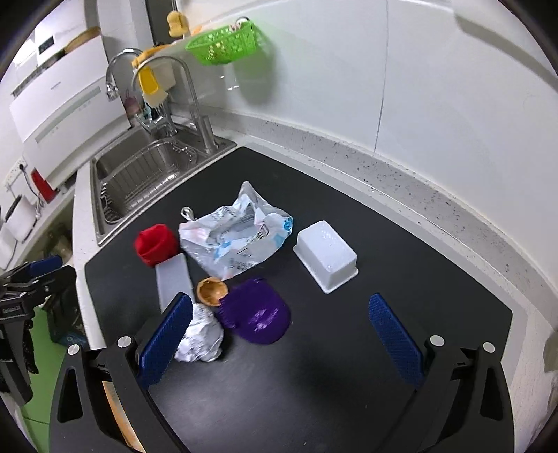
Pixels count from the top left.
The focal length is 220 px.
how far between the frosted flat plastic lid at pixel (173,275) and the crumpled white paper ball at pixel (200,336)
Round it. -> 12 centimetres
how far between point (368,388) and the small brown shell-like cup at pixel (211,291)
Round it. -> 21 centimetres
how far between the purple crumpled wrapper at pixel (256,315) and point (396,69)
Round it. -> 36 centimetres
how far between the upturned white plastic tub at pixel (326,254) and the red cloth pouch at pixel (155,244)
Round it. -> 23 centimetres
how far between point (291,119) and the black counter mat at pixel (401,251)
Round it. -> 32 centimetres
